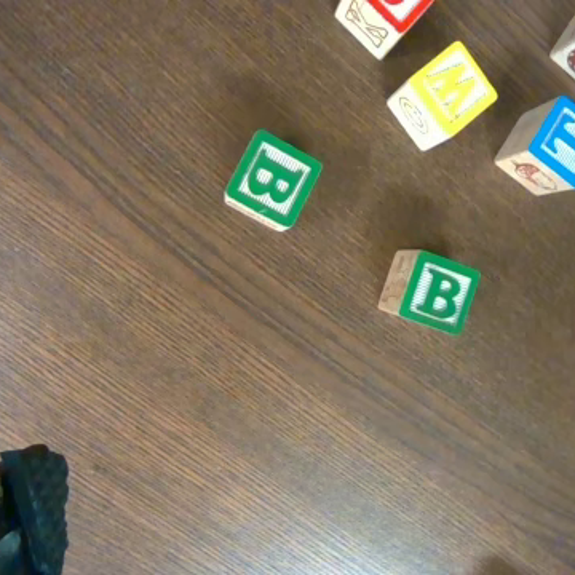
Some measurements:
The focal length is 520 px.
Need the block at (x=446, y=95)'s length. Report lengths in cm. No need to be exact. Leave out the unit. 4
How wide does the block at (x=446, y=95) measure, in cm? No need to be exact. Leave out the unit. 3
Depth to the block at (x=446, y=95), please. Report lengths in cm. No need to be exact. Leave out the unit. 22
